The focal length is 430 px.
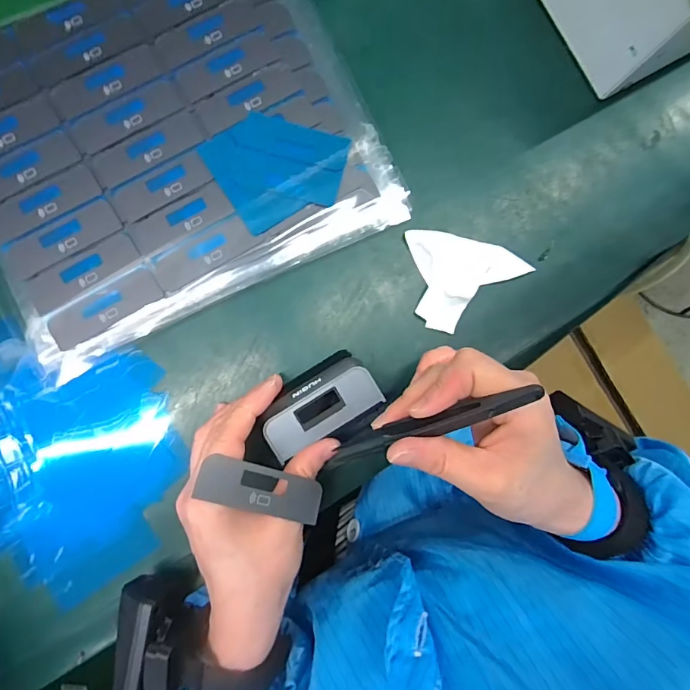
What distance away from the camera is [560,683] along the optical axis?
0.19 meters

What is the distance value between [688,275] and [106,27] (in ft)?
4.38

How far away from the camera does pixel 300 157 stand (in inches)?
11.20

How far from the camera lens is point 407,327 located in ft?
1.00

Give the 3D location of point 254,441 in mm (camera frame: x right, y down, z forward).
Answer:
(-54, 58, 261)

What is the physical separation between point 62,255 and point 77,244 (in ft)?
0.04

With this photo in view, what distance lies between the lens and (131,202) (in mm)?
279

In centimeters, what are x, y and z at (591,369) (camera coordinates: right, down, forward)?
(43.0, 4.2, 74.8)

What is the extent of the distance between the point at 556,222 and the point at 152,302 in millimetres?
293

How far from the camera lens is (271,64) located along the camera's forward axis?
0.29m

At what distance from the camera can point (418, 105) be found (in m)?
0.31

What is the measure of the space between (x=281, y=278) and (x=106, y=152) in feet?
0.46

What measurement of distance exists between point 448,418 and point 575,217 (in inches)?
8.19

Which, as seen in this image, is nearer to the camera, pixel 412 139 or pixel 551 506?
pixel 551 506

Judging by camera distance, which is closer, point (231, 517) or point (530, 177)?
point (231, 517)

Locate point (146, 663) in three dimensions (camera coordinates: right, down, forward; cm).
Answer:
(-10.8, 17.3, 24.1)

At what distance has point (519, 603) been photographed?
222 millimetres

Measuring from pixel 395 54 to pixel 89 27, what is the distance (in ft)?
0.69

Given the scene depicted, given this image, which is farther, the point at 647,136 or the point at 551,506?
the point at 647,136

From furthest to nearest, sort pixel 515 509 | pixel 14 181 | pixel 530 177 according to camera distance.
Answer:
pixel 530 177 > pixel 14 181 > pixel 515 509

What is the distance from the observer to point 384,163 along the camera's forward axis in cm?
29.2

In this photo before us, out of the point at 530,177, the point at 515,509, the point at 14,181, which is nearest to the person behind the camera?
the point at 515,509

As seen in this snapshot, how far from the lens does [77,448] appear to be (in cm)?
28.1
